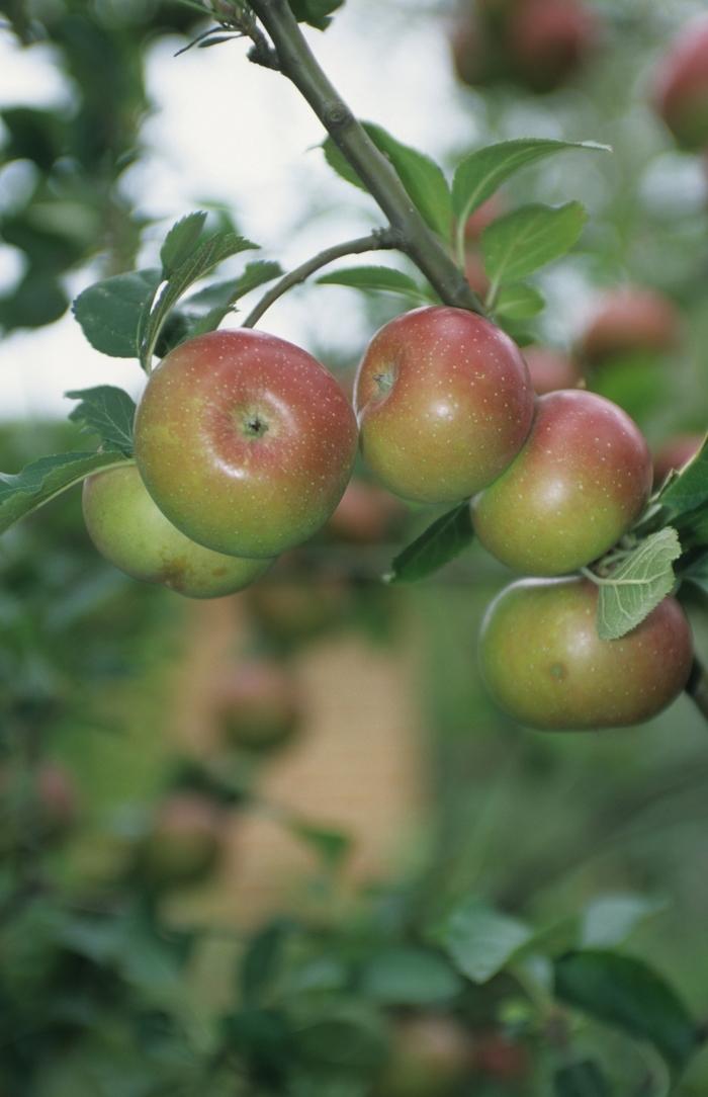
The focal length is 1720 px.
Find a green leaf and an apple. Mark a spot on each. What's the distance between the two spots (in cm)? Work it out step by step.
Green leaf: pixel (501, 169), depth ≈ 58.8 cm
Apple: pixel (245, 442), depth ≈ 53.2 cm
Difference in the image plane ≈ 12.8 cm
Depth difference = 58.8 − 53.2 = 5.6 cm
Straight-line distance = √(difference in the image plane² + depth difference²) = √(12.8² + 5.6²) = 14.0 cm
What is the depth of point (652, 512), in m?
0.59
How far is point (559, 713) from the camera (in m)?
0.59
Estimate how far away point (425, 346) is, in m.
0.55
